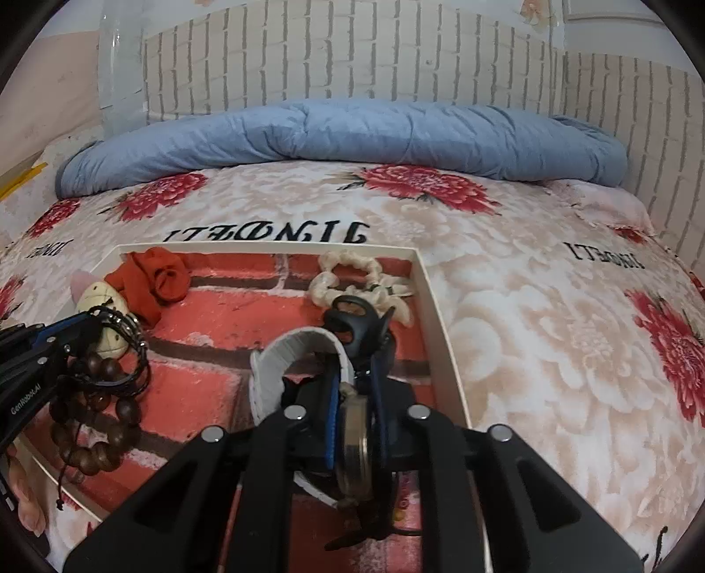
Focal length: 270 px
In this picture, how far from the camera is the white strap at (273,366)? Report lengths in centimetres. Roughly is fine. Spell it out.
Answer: thirteen centimetres
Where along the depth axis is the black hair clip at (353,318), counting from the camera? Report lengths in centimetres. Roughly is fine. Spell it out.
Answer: sixteen centimetres
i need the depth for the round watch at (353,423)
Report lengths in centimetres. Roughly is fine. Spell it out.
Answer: nine centimetres
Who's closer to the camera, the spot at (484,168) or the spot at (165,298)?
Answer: the spot at (165,298)
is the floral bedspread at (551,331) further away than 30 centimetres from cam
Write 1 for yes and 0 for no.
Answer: 0
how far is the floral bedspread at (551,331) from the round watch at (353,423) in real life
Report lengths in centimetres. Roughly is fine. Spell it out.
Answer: twenty-one centimetres
